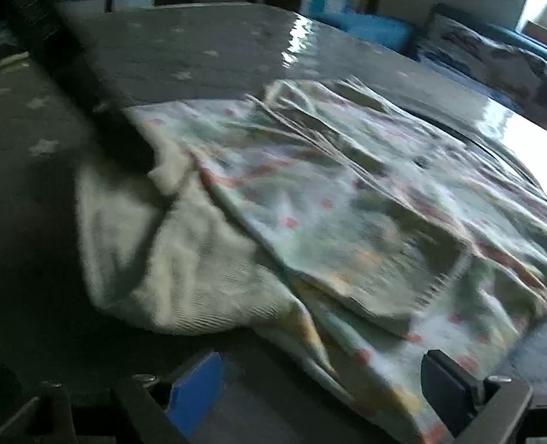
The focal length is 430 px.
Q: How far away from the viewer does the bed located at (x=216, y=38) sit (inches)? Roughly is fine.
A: 23
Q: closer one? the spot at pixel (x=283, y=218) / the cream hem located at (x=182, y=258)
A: cream hem located at (x=182, y=258)
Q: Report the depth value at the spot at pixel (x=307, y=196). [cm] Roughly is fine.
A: 26
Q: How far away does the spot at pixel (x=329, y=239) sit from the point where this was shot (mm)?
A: 242
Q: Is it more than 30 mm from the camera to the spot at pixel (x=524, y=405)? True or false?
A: True
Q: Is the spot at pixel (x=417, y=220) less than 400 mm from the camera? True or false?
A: True
